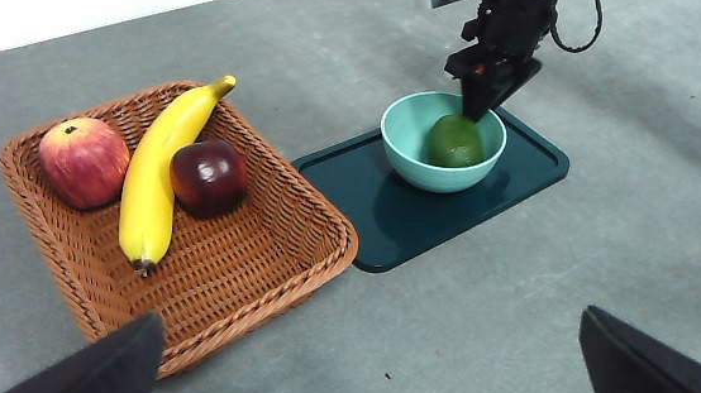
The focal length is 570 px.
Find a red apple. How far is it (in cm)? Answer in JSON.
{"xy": [84, 154], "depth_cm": 47.8}
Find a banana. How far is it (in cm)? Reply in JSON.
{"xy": [146, 206], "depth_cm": 47.1}
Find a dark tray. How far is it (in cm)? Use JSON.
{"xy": [399, 219], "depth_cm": 53.5}
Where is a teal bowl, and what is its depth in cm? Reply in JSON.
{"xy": [408, 120], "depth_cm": 57.8}
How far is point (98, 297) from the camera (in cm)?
41.6
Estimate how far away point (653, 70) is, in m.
0.749
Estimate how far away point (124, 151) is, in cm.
51.0
